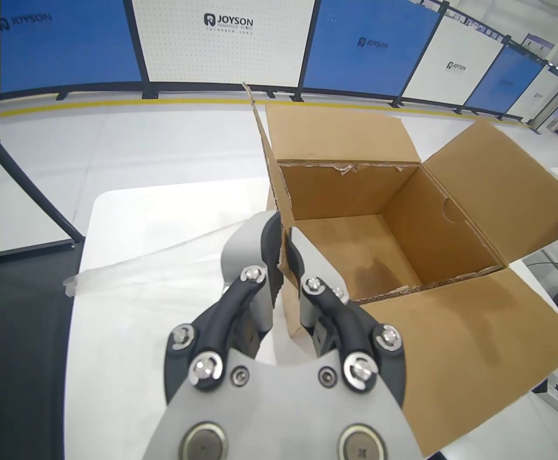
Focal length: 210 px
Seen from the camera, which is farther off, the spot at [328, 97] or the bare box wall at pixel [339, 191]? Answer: The spot at [328, 97] is further away.
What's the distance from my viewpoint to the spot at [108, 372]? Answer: Its depth is about 261 millimetres.
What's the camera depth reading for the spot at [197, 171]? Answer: 1454 millimetres or so.
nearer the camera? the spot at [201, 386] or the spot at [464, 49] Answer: It's the spot at [201, 386].
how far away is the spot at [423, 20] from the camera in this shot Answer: Close to 1955 millimetres.
